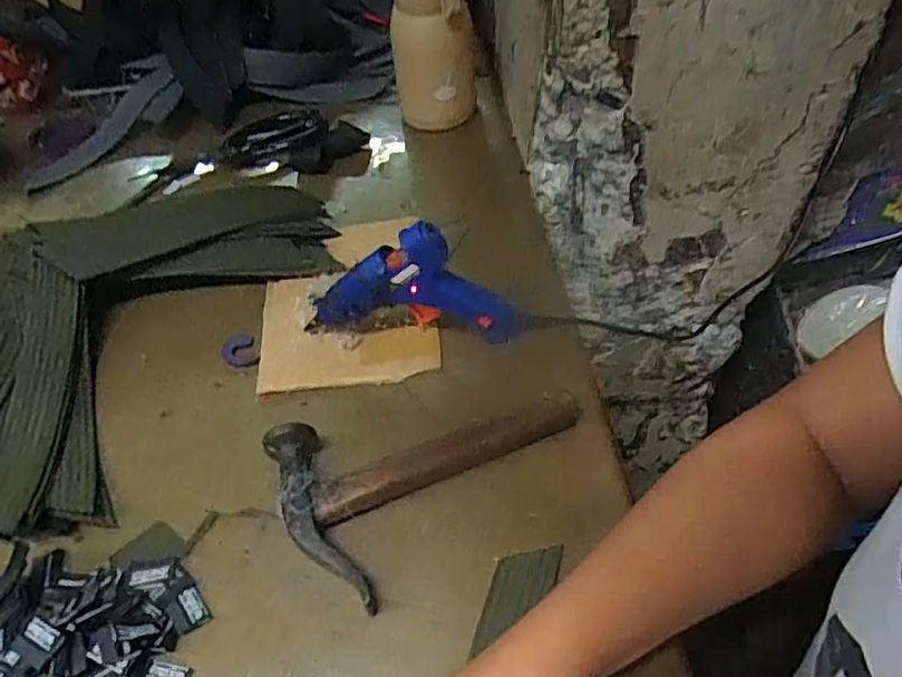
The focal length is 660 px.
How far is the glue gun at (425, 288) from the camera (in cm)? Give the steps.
Opposite edges: (314, 306), (519, 318)
Physical size ≈ 13.7 cm
Size in pixels = √((519 - 314)² + (318 - 306)²) = 205 px
Distance from the camera = focal length × physical size / size in pixels = 660 × 13.7 / 205 = 44.1 cm
